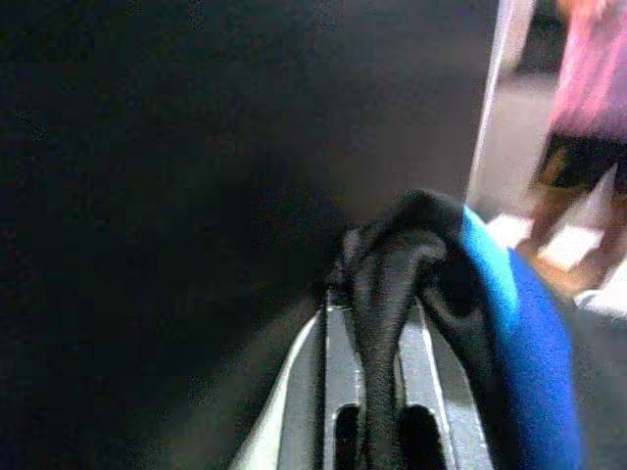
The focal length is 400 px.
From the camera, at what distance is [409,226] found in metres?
0.09

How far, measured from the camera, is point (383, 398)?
2.63 inches

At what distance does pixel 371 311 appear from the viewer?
3.14 inches

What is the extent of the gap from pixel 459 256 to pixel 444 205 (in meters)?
0.01

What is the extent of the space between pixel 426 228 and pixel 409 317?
0.02 meters

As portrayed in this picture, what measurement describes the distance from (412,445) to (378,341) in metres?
0.02

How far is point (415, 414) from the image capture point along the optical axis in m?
0.07

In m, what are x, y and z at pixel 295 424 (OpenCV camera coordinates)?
(-0.004, 0.031, 0.064)

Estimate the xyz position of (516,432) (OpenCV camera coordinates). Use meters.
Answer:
(0.035, 0.035, 0.070)

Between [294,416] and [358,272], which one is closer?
[294,416]

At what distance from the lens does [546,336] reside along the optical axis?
0.07 m

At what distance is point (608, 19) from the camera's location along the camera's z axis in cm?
89.1

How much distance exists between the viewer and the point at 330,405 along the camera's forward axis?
6.3cm

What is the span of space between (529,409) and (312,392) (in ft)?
0.12

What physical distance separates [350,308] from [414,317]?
1.4 centimetres

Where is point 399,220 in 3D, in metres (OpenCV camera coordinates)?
(0.019, -0.003, 0.093)

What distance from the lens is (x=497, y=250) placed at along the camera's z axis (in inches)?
3.26

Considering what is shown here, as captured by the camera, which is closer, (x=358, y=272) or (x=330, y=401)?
(x=330, y=401)

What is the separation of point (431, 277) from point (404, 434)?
1.37 inches

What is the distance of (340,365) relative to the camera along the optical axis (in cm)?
7.1
